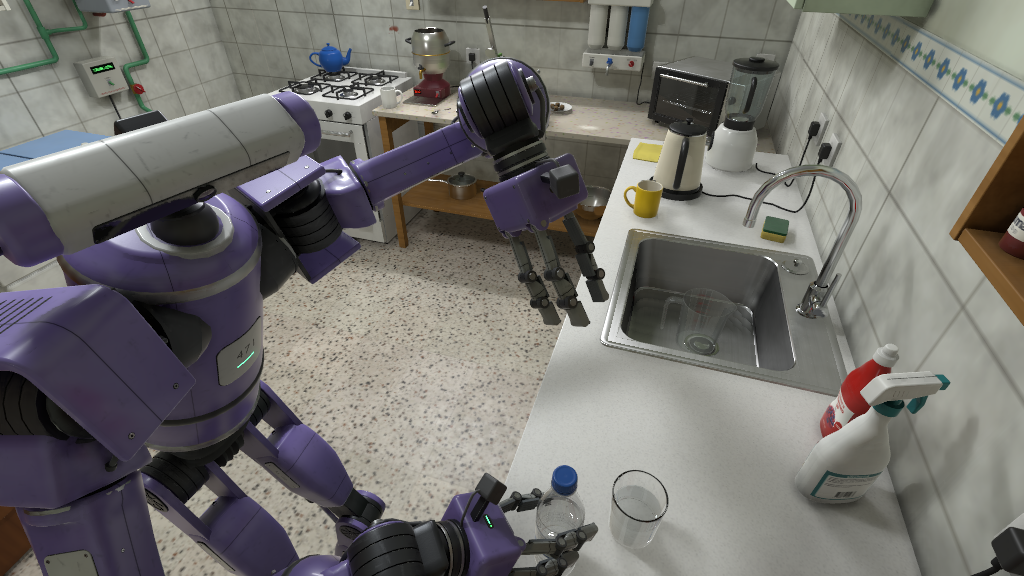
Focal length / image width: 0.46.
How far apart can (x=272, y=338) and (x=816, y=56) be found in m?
2.654

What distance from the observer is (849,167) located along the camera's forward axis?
1289 millimetres

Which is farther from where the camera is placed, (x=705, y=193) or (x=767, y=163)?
(x=767, y=163)

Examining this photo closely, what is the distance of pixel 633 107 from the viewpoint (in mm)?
2599

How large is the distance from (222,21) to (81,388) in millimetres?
3614

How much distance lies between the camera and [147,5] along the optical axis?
244.1 cm

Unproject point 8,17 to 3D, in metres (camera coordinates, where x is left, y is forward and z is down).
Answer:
(2.302, 2.227, -1.237)

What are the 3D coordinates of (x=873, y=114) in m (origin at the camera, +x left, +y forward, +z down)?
(-0.893, 1.203, -0.428)

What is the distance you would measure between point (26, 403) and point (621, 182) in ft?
5.313

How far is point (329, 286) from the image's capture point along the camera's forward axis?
276.0 cm

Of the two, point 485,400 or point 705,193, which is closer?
point 705,193

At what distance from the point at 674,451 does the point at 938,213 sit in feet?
2.024

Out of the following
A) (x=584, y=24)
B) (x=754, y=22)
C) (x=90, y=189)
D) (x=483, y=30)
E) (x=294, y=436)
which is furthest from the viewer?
(x=483, y=30)

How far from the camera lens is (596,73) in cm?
265.3

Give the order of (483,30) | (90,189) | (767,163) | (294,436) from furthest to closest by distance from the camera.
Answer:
(483,30) > (767,163) > (294,436) > (90,189)

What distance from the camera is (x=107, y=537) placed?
507 mm

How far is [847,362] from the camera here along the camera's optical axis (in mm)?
1043

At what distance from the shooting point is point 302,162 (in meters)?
0.730

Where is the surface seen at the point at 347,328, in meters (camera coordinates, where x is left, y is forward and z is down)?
(0.837, 2.479, 0.206)

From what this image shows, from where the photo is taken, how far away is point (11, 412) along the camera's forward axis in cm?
46.7

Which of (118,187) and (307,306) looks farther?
(307,306)

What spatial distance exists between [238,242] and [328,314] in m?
2.037

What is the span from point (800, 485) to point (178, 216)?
98.1cm
